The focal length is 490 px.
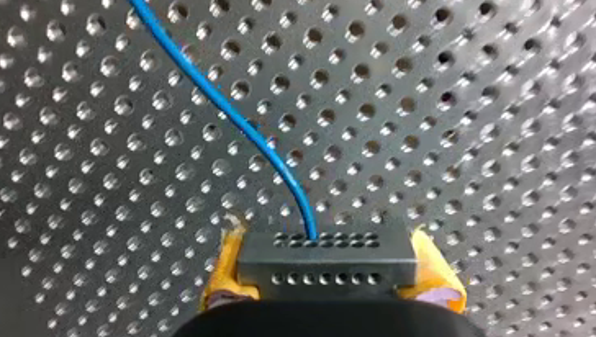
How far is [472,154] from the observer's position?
0.838 feet

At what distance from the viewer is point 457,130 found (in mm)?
249

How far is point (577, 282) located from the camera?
0.28m

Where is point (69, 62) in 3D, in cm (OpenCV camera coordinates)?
(-11.1, -5.1, 24.8)

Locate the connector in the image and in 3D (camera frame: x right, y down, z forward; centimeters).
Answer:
(326, 274), at (0.7, 2.5, 11.6)

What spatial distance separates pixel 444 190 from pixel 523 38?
0.08 metres

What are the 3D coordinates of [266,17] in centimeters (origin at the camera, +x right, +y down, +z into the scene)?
(-1.5, -7.1, 23.3)

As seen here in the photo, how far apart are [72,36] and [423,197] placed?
193 mm

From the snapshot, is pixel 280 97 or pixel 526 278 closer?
pixel 280 97

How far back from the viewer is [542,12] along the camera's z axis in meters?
0.22

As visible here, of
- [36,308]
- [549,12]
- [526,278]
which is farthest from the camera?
[36,308]

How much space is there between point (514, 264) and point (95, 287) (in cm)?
24.8

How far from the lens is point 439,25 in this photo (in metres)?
0.23

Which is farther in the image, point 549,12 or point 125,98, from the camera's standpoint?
point 125,98

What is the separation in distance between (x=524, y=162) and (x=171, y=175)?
188 mm

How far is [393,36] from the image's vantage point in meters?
0.23

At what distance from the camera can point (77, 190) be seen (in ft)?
0.91

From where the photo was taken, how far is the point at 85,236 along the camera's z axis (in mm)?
288
